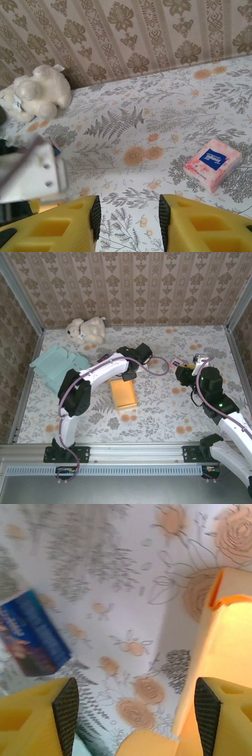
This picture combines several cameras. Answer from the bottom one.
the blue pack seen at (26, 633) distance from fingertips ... 0.154 m.
